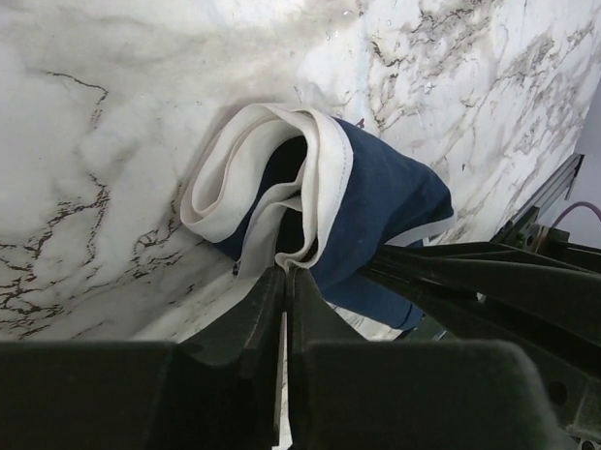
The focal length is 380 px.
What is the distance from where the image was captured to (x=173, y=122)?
0.383 feet

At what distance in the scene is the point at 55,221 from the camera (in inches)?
4.05

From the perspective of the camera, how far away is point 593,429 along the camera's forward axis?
4.67 inches

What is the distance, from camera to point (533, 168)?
0.475 meters

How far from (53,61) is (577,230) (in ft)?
2.848

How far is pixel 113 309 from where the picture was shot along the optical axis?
0.412 feet

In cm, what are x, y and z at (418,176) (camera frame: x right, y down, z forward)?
(6.2, -2.5, 19.9)

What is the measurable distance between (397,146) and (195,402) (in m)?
0.201

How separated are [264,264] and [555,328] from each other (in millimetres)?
112

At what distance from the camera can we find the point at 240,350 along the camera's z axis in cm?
7.0

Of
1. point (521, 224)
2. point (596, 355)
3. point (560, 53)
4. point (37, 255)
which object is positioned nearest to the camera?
point (37, 255)

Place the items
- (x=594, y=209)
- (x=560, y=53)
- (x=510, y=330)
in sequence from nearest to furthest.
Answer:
(x=510, y=330) → (x=560, y=53) → (x=594, y=209)

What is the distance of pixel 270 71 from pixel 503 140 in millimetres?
294

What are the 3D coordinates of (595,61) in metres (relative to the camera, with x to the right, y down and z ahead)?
(0.400, -0.222, 0.505)

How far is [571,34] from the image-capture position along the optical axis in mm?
379

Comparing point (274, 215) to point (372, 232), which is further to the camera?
point (372, 232)

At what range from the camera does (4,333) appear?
10.4 cm

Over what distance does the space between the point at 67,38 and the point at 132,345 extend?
0.088 meters

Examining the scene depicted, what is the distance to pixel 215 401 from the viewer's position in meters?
0.046

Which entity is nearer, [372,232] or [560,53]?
[372,232]

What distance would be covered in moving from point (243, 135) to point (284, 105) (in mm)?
19

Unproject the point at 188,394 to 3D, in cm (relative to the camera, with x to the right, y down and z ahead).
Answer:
(-1.1, 1.6, 3.6)

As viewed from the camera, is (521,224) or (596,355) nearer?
(596,355)
